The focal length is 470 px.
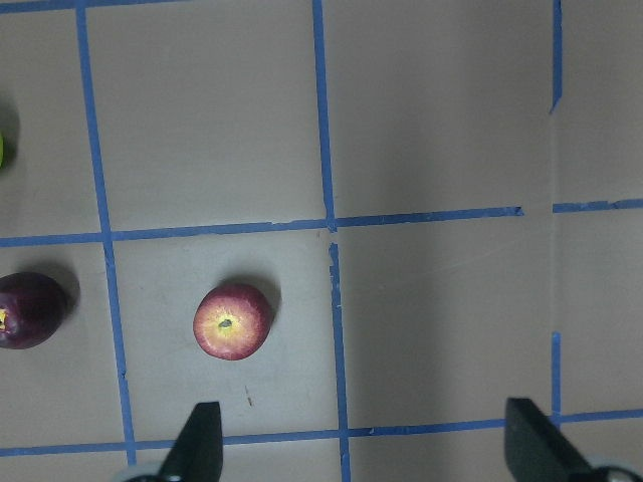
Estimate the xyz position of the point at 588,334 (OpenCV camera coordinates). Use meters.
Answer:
(0.291, 0.102, 0.513)

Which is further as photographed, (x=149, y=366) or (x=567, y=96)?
(x=149, y=366)

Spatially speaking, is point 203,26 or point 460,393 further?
point 460,393

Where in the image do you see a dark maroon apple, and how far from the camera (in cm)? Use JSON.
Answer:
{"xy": [30, 308], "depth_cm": 45.0}

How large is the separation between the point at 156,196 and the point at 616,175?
48.7 centimetres

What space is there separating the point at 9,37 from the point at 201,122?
211 millimetres

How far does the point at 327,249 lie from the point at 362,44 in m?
0.21

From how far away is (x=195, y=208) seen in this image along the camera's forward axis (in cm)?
49.5

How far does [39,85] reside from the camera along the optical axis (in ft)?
1.57

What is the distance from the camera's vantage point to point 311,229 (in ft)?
1.63

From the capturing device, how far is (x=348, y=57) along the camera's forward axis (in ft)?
1.56

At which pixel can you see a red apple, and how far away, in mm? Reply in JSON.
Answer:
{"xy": [231, 321], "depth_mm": 449}

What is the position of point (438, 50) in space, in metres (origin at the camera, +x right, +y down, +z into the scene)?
(0.117, -0.197, 0.476)

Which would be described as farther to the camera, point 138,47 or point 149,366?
point 149,366

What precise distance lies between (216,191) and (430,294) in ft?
0.84

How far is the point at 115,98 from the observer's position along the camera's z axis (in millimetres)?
480

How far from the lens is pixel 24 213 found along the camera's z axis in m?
0.49

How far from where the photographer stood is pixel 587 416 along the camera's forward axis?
52.6 centimetres

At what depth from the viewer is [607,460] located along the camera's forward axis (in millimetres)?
532
